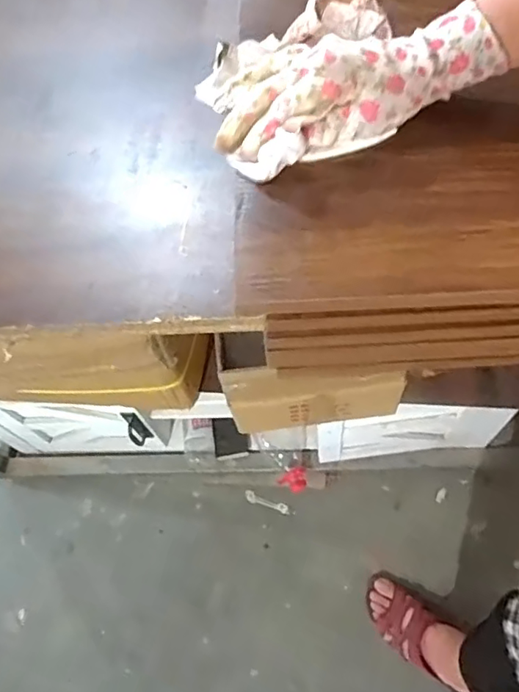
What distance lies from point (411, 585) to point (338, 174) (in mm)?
987

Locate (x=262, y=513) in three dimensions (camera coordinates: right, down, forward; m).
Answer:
(0.003, 0.339, 1.199)

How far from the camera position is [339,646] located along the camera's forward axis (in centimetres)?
111.4

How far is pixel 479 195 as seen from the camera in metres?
0.355

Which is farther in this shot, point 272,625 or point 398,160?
point 272,625

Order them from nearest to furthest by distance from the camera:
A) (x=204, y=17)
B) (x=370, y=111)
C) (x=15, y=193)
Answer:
(x=370, y=111) < (x=15, y=193) < (x=204, y=17)

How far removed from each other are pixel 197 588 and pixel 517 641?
25.98 inches

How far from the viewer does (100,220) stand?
20.41 inches

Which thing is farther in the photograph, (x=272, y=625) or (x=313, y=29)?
(x=272, y=625)

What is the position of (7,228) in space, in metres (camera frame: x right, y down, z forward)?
(-0.247, -0.116, 0.519)

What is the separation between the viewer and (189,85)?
586 millimetres

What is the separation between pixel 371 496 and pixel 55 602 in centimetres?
67.2

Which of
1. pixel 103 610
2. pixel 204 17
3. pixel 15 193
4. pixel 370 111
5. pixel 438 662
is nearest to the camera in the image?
pixel 370 111

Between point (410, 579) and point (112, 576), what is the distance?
593mm

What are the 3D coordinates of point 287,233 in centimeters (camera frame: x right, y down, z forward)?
(1.8, -7.4, 35.4)

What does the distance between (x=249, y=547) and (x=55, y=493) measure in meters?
0.436

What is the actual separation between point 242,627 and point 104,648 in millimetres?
266

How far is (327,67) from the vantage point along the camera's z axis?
1.106ft

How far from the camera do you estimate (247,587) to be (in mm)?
1157

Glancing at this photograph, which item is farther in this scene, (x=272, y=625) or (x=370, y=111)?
(x=272, y=625)

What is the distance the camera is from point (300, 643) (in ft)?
3.666

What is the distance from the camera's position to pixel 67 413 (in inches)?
40.95

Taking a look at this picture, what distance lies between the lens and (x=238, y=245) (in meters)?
0.355
